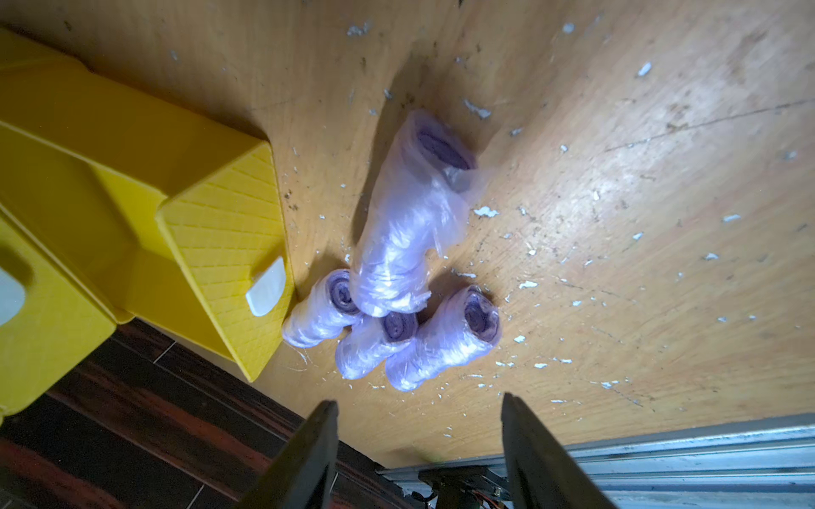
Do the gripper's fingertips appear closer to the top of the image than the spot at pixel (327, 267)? no
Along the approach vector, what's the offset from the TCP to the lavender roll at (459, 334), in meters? approximately 0.060 meters
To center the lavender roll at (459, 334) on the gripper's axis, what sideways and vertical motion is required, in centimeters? right: 2.5 centimeters / down: 2.1 centimeters
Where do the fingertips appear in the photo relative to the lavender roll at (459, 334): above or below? below
